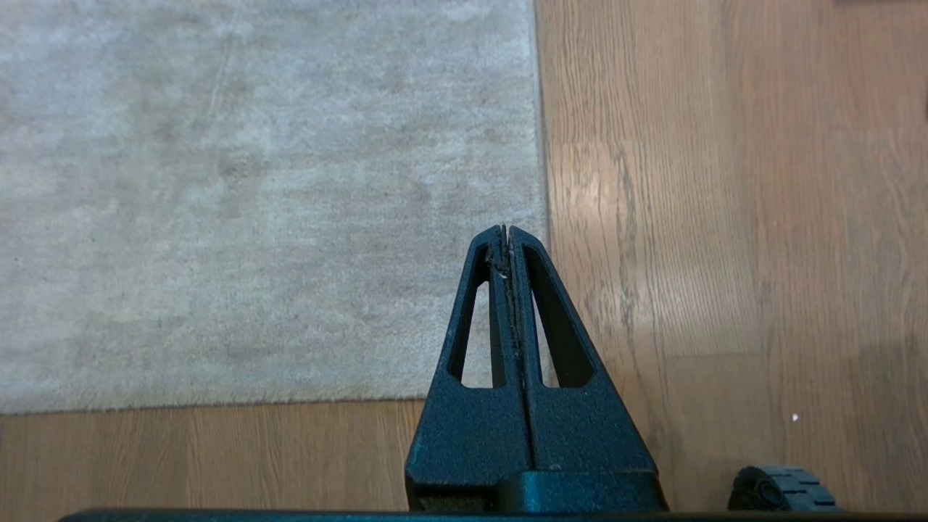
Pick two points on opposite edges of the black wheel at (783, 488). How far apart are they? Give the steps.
True size ≈ 10.6 cm
Edges: (732, 488), (827, 489)
Size in pixels = sqrt((827 - 732)^2 + (489 - 488)^2) = 95 px
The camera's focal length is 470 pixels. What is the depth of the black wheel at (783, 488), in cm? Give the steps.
Depth = focal length * true size / size in pixels = 470 * 10.6 / 95 = 52.4 cm
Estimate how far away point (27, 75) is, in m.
0.702
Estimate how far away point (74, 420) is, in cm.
64.9
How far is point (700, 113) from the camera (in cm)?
65.9
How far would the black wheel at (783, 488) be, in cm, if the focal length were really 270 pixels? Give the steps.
Depth = focal length * true size / size in pixels = 270 * 10.6 / 95 = 30.1 cm
